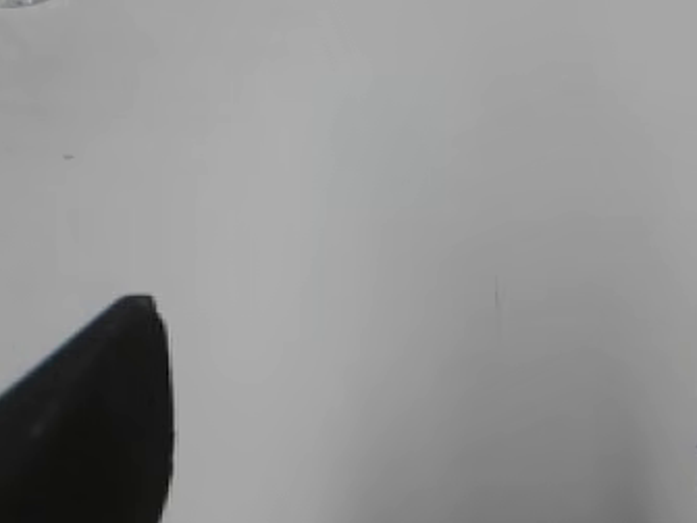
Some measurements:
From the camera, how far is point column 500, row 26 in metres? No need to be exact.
Around 0.43 m
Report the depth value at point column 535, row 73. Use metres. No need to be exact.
Around 0.41 m
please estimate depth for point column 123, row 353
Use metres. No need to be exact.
Around 0.11 m
